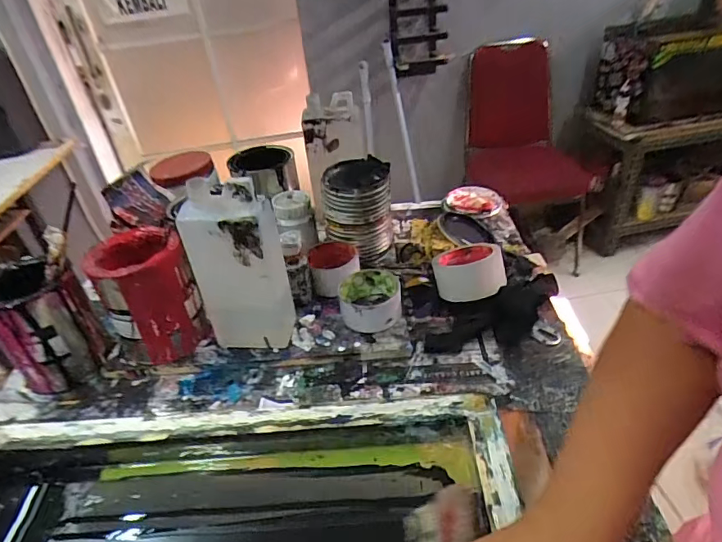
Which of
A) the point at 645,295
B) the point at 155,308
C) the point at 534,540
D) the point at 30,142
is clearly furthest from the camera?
the point at 30,142

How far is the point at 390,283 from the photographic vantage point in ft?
2.170

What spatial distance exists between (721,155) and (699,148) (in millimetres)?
149

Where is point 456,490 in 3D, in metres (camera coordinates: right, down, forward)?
(0.076, 0.175, 0.371)

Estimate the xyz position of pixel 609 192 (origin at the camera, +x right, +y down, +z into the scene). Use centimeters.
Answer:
(110.0, -34.6, 206.5)

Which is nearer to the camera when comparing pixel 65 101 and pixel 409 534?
pixel 409 534

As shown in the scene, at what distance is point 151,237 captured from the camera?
59.3 cm

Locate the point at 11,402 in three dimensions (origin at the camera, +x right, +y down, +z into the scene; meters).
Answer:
(-0.443, 0.167, 0.592)

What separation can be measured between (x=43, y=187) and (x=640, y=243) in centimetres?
245.9

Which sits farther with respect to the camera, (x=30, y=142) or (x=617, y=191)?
(x=617, y=191)

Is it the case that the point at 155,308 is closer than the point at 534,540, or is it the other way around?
the point at 534,540

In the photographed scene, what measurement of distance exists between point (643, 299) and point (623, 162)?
1890 millimetres

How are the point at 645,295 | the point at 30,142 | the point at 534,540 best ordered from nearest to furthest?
the point at 534,540 < the point at 645,295 < the point at 30,142

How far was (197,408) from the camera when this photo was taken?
0.561 m

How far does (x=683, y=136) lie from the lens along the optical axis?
1936mm

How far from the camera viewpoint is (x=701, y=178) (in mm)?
2090

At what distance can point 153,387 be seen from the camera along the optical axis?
592 millimetres

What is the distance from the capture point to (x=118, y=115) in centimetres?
198.7

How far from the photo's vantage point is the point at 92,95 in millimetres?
1900

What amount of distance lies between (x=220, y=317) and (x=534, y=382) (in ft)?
1.266

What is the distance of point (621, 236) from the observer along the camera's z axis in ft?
6.911

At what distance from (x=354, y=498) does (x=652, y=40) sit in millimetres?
2170

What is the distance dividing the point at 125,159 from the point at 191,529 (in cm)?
208.6
